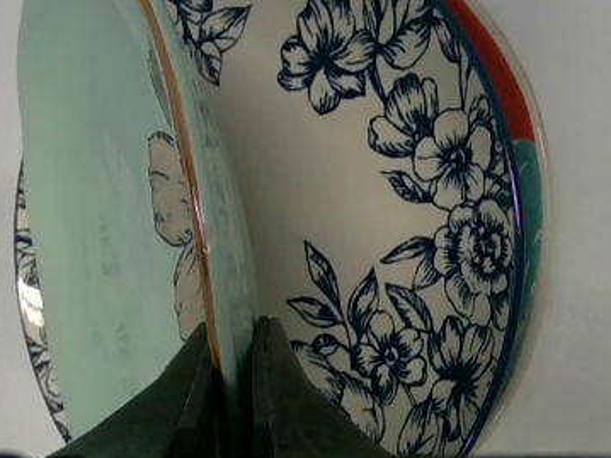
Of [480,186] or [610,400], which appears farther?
[610,400]

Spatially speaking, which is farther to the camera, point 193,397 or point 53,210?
point 53,210

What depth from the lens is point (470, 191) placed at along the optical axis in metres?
0.178

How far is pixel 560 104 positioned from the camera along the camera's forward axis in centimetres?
20.5

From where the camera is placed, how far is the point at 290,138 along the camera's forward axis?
22.0 cm

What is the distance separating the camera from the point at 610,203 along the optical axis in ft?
0.648

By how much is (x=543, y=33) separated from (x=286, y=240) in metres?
0.100

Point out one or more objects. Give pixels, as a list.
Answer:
- green plate (101, 211)

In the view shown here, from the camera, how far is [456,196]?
182 millimetres

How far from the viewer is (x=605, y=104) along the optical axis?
0.198 metres

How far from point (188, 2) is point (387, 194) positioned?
10.5cm

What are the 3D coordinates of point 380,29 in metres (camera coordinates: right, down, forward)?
(0.021, -0.057, 0.195)

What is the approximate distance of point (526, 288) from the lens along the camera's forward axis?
0.540 ft

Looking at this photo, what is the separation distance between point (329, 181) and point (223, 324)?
99 mm

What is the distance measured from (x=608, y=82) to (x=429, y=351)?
0.303ft

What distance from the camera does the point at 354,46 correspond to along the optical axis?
203 mm

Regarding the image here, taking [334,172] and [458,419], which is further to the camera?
[334,172]

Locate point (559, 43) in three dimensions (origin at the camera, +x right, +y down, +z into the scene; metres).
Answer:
(0.075, -0.055, 0.205)
